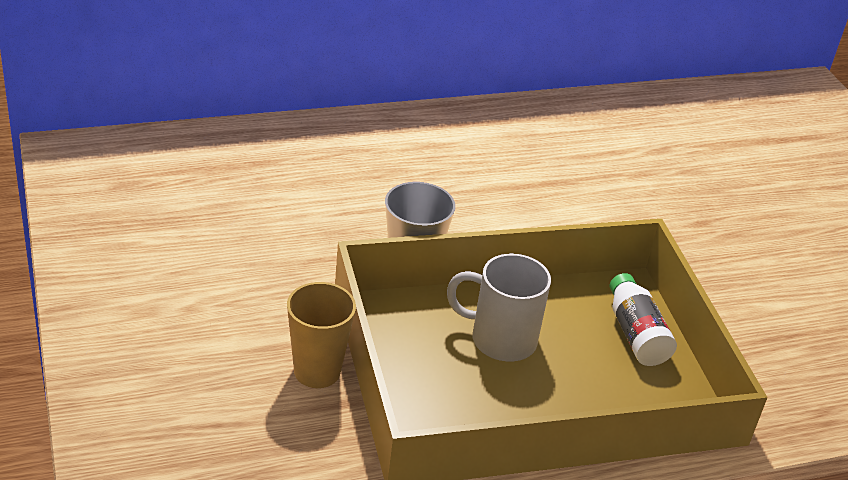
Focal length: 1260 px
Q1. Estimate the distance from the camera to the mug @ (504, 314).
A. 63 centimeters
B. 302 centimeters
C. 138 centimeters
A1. C

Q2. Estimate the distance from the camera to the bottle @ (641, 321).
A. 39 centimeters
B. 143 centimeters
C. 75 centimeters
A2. B

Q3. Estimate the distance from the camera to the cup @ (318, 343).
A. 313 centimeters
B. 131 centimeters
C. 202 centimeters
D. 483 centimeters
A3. B

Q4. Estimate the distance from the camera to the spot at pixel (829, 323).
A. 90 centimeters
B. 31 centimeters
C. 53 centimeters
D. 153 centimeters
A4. D

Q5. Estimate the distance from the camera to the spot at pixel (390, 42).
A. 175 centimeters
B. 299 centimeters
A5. A

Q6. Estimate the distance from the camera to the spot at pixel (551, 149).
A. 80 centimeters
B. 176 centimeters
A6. B

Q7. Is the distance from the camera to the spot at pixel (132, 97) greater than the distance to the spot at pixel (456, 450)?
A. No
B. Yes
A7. B

